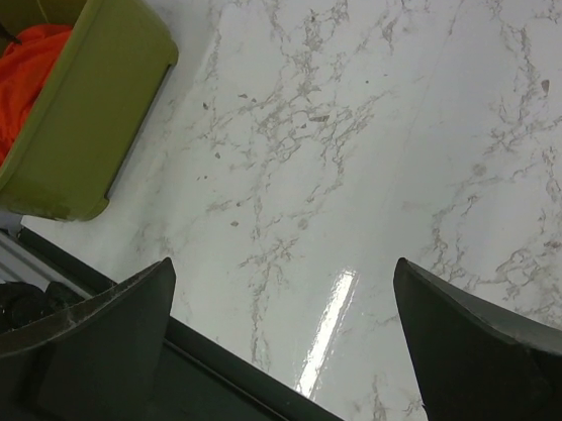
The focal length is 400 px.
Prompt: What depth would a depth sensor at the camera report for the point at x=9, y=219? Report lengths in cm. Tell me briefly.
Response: The camera sees the point at x=9, y=219 at a depth of 72.3 cm.

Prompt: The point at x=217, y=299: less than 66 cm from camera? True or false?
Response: True.

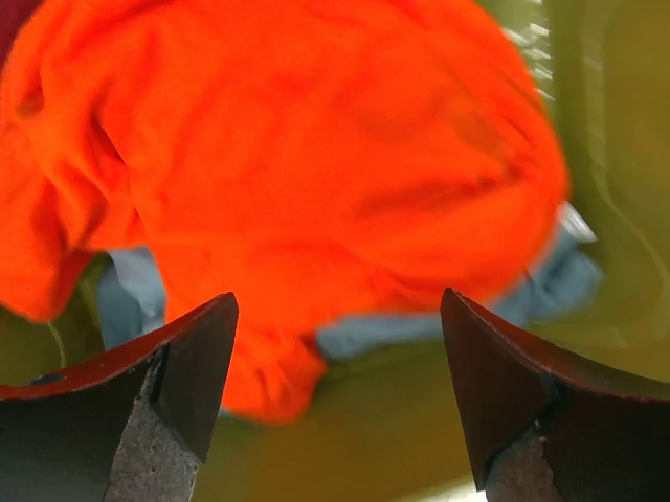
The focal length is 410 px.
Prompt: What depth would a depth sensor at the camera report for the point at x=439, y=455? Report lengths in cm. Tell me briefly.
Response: The camera sees the point at x=439, y=455 at a depth of 21.0 cm.

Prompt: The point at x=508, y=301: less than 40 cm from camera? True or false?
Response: True.

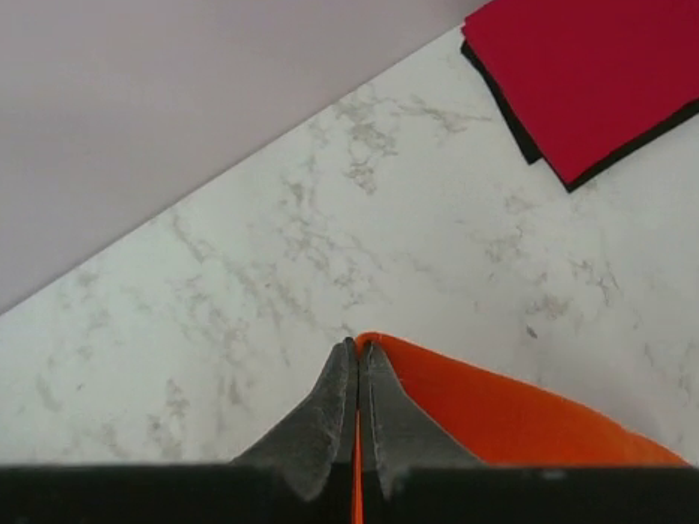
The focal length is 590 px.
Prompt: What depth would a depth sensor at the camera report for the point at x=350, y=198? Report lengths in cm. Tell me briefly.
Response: The camera sees the point at x=350, y=198 at a depth of 63.4 cm.

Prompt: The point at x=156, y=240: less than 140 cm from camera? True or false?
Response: True.

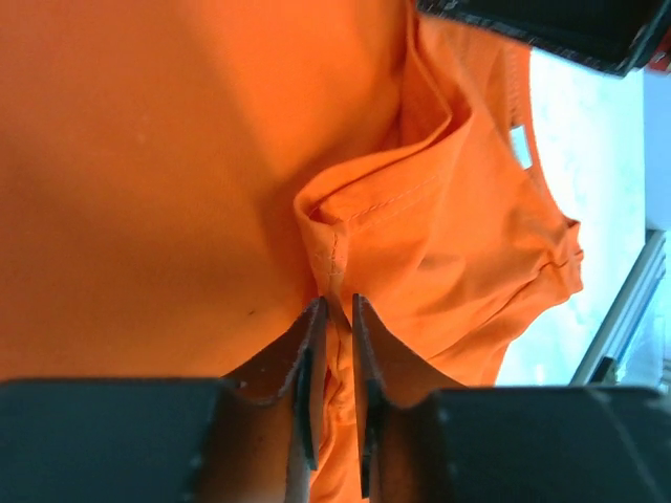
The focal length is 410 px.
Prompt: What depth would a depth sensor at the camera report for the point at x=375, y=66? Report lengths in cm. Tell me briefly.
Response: The camera sees the point at x=375, y=66 at a depth of 16.7 cm.

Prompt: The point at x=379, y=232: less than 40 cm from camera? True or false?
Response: True.

